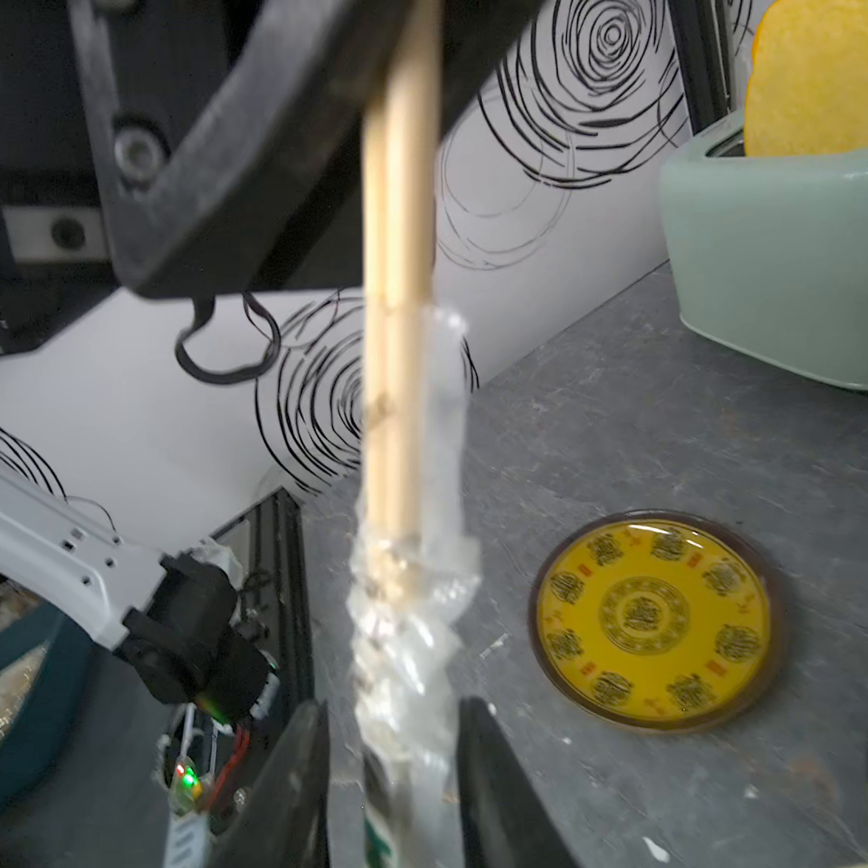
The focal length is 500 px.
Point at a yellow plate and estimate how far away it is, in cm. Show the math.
Location: (653, 607)
Edges: (656, 511), (656, 730)
Apparent span = 730 - 511 = 219 px
Real span ≈ 14.3 cm
Distance = focal length * real span / apparent span = 500 * 14.3 / 219 = 32.6 cm
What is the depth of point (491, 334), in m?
0.699
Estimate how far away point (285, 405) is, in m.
0.682
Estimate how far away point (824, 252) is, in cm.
32.0
